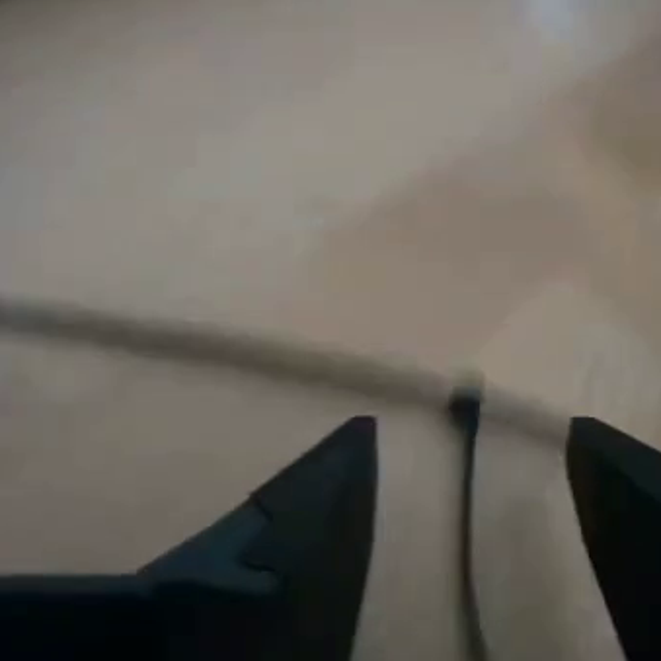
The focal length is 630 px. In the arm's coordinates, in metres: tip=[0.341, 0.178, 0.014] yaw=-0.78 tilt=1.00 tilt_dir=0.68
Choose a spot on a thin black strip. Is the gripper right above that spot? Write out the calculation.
Thin black strip: at (468, 507)
Where the gripper would land: (463, 476)
Offset right in the picture ≈ 0.001 m
Offset up in the picture ≈ -0.006 m
Picture right, in the arm's axes = (cos(yaw), sin(yaw)) = (cos(-0.78), sin(-0.78)) = (0.711, -0.703)
Picture up, in the arm's axes = (-sin(yaw), cos(yaw)) = (0.703, 0.711)
Move = offset right × picture right + offset up × picture up = 0.001 × (0.711, -0.703) + (-0.006) × (0.703, 0.711) = (-0.004, -0.005) m
Target = tip + move = (0.341, 0.178) + (-0.004, -0.005) = (0.337, 0.173) m
Length of the move = √((-0.004)² + (-0.005)²) = 0.006 m
Lined up (within 0.02 m)? 0.006 < 0.02, so yes
